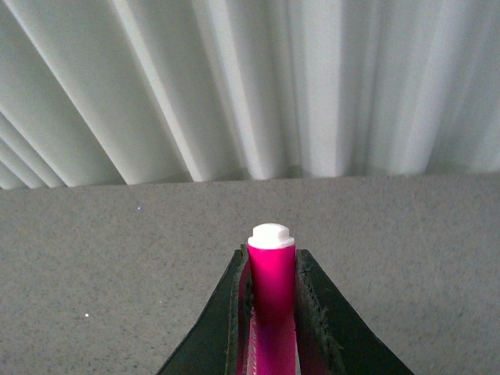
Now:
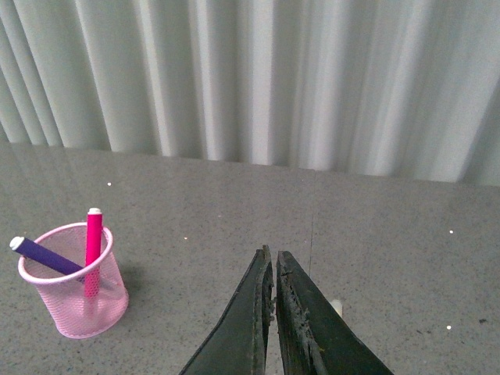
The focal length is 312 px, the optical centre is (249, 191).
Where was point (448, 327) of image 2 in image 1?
out of view
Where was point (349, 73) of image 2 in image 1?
[470, 39]
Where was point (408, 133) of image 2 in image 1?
out of view
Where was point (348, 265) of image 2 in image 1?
out of view
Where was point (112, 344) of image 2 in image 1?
out of view
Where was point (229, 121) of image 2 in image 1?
[275, 128]
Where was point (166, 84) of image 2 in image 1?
[178, 97]
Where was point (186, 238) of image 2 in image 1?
hidden
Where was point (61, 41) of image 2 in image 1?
[12, 63]
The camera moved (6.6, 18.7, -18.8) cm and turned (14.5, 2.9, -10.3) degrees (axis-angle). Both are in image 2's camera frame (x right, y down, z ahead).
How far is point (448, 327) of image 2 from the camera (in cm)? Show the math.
Same point in image 1: out of view, so can't triangulate
Estimated depth ≈ 33.7 cm
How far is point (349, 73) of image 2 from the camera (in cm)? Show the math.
Same point in image 1: (470, 39)
Lens distortion: small
With the camera's turn undone = (470, 39) rotated by (-14.5, -2.9, 10.3) degrees = (448, 166)
Shift in x = 448 − 349 = 99 px
Pixels from centre = 448 − 249 = 199 px
Depth = (focal length × move right − pixels from centre × move ahead) / shift = (312 × 6.6 − 199 × (-18.8)) / 99 = (2059.2 − (-3741.2)) / 99 = 5800.4 / 99 = 58.6 cm
